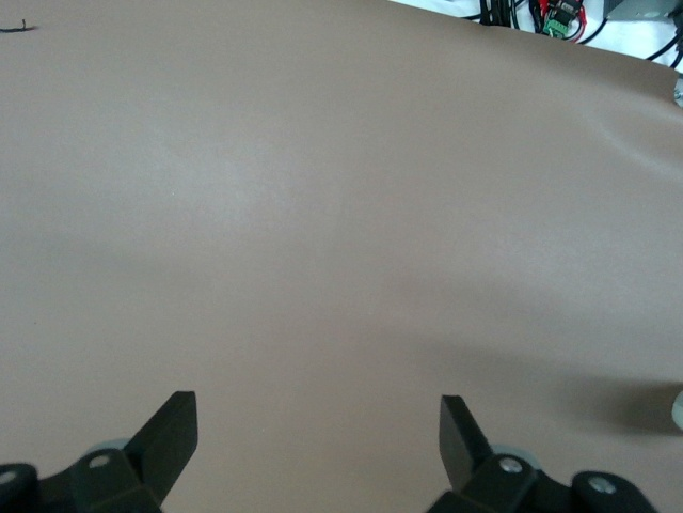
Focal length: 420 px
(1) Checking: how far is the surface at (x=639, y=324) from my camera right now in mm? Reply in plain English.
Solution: Roughly 556 mm.
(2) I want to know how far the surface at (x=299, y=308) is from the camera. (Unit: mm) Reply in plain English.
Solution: 567 mm.
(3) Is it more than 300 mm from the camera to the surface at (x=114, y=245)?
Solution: yes
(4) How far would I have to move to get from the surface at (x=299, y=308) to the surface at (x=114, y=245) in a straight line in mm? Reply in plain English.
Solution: Roughly 270 mm in a straight line.
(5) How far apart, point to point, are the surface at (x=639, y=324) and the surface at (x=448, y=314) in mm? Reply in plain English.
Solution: Estimated: 259 mm.
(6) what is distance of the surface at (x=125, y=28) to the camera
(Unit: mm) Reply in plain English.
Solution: It's roughly 548 mm from the lens.
